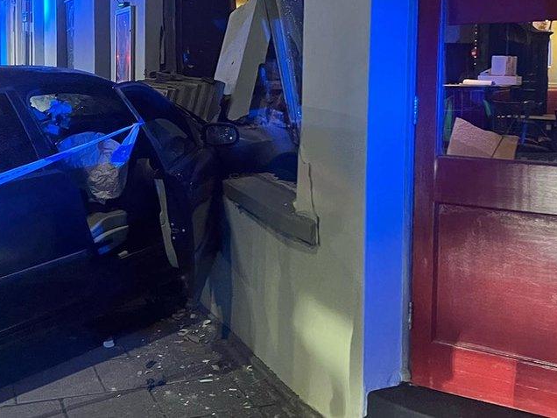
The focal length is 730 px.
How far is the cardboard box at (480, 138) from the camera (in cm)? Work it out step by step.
Endpoints: (450, 135), (516, 151)
Real size ≈ 29.7 cm
Apparent size = √((516 - 450)² + (151 - 135)²) = 68 px
Depth = focal length · real size / apparent size = 730 · 29.7 / 68 = 318.8 cm
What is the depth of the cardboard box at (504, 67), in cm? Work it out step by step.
Endpoints: (489, 69), (516, 69)
Real size ≈ 12.0 cm
Apparent size = 516 - 489 = 27 px
Depth = focal length · real size / apparent size = 730 · 12.0 / 27 = 324.4 cm
